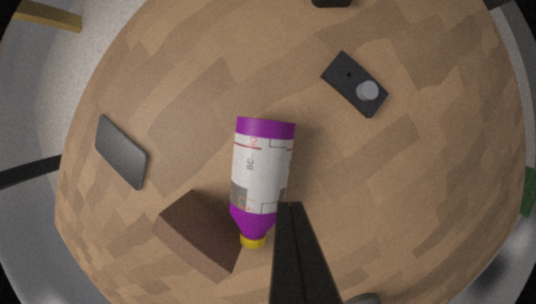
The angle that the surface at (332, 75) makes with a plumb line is 90 deg.
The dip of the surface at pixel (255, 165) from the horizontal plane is 2 deg.
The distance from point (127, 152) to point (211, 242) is 19.5 centimeters.
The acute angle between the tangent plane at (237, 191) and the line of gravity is 54 deg.
